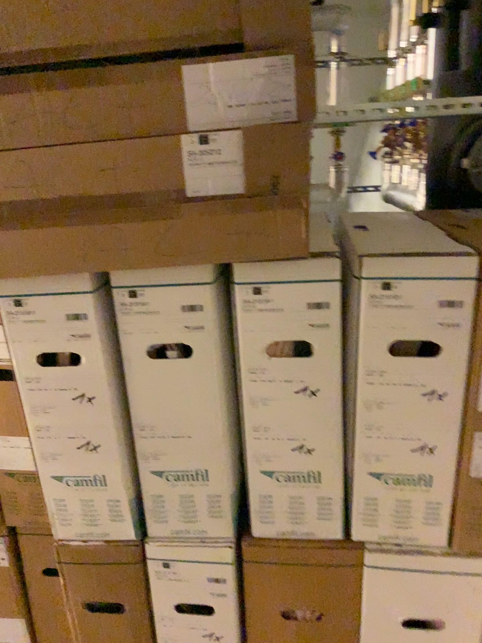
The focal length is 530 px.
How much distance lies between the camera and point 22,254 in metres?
0.94

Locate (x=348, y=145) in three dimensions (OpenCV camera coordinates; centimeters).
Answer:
(66, -102, 323)

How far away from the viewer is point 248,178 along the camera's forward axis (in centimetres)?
86

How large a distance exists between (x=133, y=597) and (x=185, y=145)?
1.00 meters

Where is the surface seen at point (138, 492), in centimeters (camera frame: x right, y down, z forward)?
(-22, 39, 116)

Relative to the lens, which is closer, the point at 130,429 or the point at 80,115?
the point at 80,115

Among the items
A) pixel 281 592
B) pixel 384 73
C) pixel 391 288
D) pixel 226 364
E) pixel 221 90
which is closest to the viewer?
pixel 221 90

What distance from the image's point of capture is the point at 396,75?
3.04 metres

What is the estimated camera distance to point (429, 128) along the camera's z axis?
5.39 ft

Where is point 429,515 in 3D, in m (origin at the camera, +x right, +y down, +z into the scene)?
(0.38, 0.41, 1.08)

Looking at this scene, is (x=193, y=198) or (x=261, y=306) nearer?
(x=193, y=198)

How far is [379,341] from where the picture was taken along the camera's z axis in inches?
39.4

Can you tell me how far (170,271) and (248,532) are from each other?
0.63 m

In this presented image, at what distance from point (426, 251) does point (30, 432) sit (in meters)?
0.89

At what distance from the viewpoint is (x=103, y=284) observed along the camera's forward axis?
102 centimetres

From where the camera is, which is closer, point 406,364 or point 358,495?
point 406,364

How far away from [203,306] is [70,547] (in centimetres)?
65

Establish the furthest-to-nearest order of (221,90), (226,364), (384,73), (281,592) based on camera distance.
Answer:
(384,73) → (281,592) → (226,364) → (221,90)

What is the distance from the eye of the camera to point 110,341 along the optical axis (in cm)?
105

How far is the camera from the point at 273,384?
105cm

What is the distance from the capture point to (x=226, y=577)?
46.3 inches

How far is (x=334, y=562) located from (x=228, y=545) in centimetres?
23

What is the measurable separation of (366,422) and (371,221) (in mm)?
431
